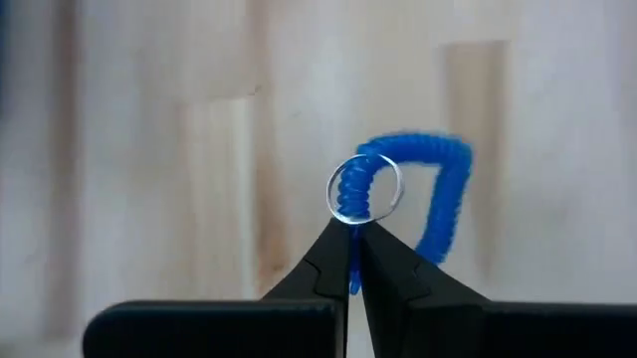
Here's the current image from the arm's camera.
Prompt: What is the remaining forward travel for the fingers to reach the blue coil at 421,148?
Response: 0.013 m

Prompt: If I want the fingers aimed exactly at the blue coil at 421,148, how do I shift them without going forward?
Response: right: 0.025 m, up: 0.028 m

